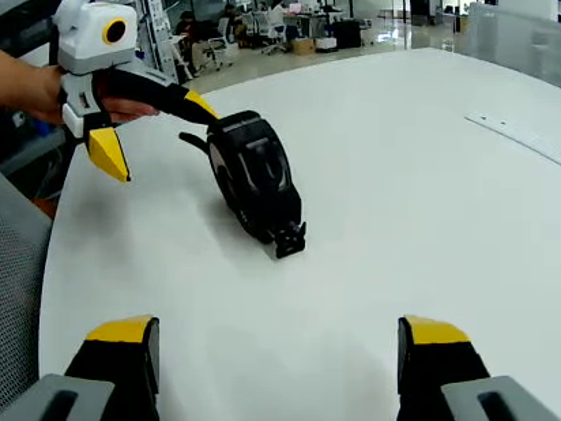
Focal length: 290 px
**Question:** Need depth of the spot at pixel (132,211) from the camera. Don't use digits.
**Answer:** Twenty-eight centimetres

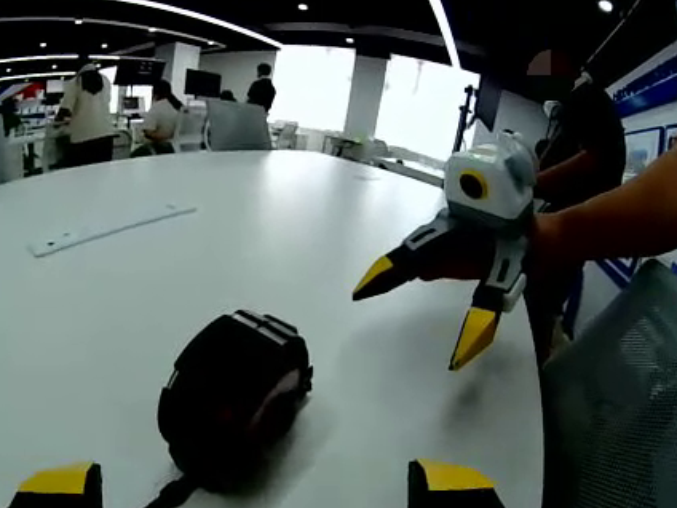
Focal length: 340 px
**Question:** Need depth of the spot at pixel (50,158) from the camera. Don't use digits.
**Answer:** Two hundred thirty-one centimetres

